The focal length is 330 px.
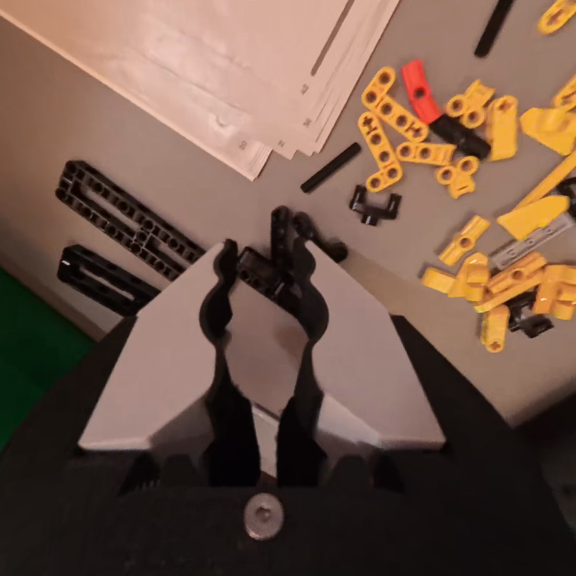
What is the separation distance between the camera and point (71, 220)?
0.604 feet

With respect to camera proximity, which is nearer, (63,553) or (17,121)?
(63,553)

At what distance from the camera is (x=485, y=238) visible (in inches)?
6.25

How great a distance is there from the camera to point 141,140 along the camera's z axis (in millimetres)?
163

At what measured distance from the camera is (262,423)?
8.43 inches

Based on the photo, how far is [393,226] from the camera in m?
0.16

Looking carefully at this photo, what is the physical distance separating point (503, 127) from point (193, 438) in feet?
0.51

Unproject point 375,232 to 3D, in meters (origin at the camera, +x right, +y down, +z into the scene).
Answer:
(0.042, -0.027, 0.164)

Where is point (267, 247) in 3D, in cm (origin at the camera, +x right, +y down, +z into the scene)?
(-1.2, -2.2, 17.4)

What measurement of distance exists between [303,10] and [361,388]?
148mm

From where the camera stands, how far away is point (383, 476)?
66 millimetres

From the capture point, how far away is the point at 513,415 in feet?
0.62

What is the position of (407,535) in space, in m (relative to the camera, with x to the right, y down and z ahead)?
(0.017, 0.035, 0.049)

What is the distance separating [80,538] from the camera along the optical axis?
0.05 metres

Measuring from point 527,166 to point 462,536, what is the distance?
150 millimetres

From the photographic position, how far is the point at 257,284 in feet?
0.57

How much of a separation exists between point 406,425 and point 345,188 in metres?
0.12

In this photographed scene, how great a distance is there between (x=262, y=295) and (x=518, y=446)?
135mm

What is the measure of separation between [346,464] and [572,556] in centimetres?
3.3
